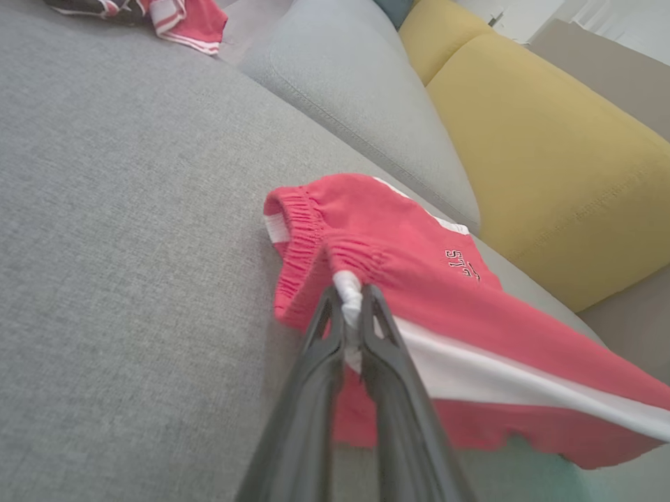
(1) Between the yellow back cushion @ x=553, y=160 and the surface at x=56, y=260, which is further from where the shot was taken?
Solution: the yellow back cushion @ x=553, y=160
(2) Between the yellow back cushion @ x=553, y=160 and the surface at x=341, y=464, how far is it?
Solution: 774 millimetres
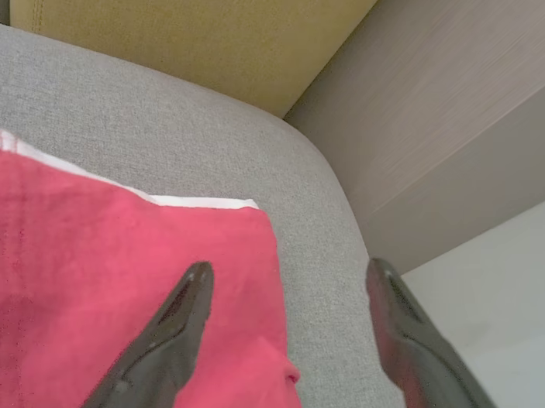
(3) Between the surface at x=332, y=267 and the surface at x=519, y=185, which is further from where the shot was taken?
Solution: the surface at x=519, y=185
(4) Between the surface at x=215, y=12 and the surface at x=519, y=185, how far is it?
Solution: 343 millimetres
